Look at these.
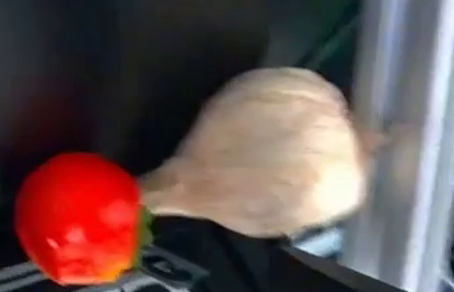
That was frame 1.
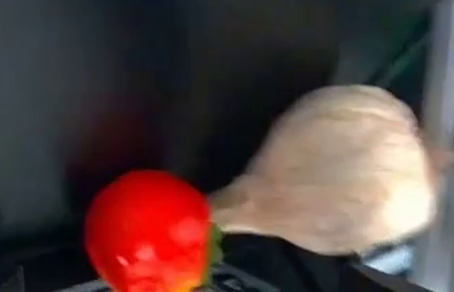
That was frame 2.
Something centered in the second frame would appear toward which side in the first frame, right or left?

Left.

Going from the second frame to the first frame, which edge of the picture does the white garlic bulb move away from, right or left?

Right.

